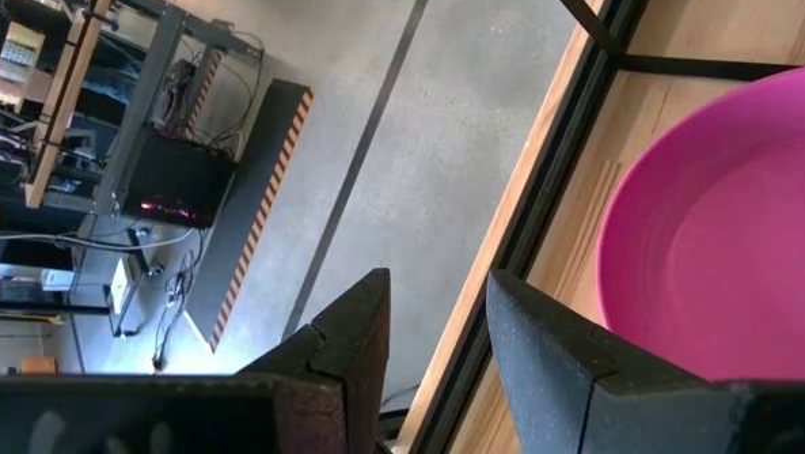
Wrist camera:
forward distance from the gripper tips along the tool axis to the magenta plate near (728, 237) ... 0.119 m
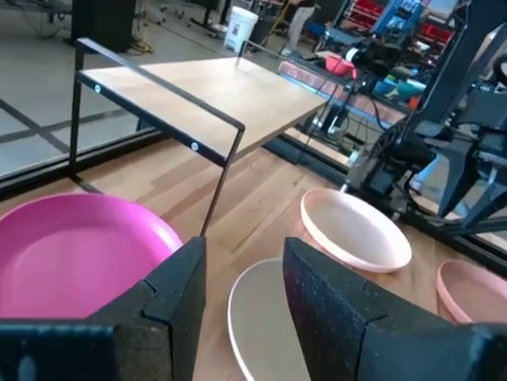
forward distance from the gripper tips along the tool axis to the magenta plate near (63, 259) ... 0.201 m
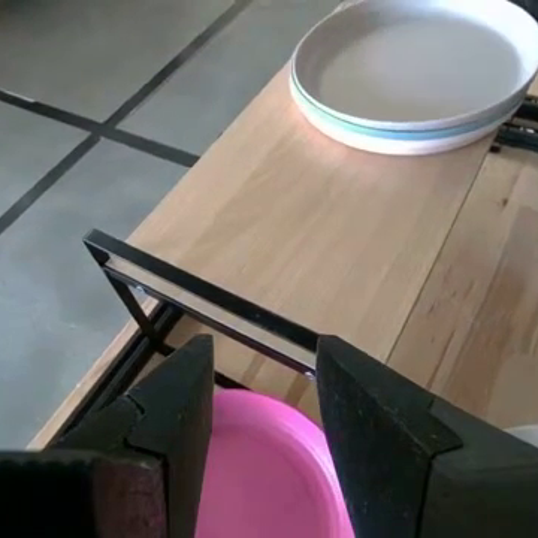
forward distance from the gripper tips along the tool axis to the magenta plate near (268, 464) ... 0.214 m
